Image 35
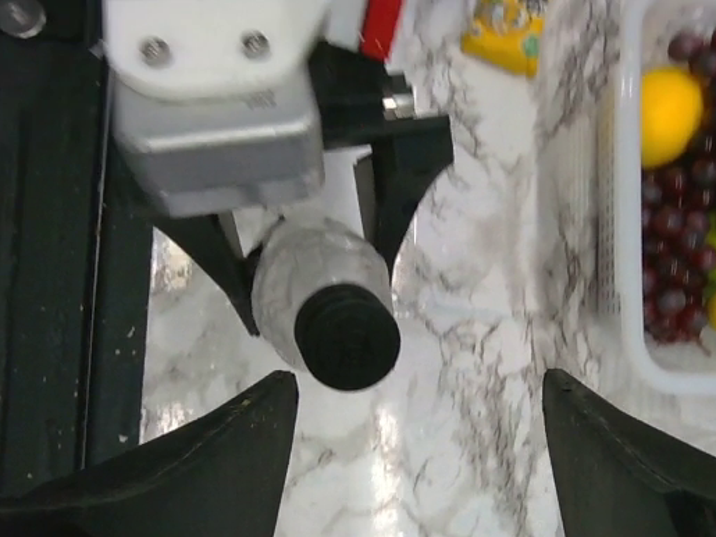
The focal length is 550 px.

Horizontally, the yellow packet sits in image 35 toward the right.
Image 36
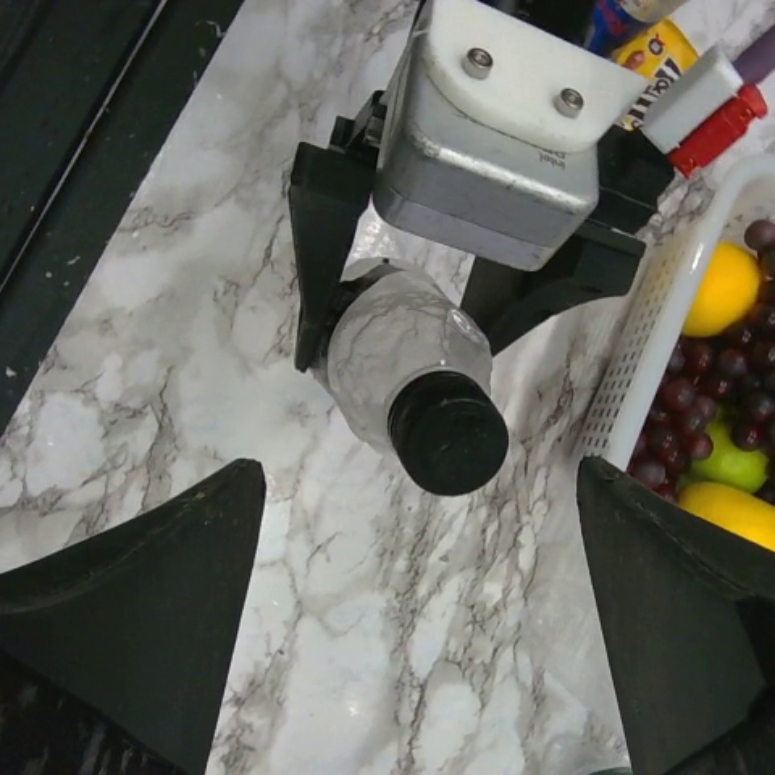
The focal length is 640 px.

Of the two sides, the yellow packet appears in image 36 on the right.
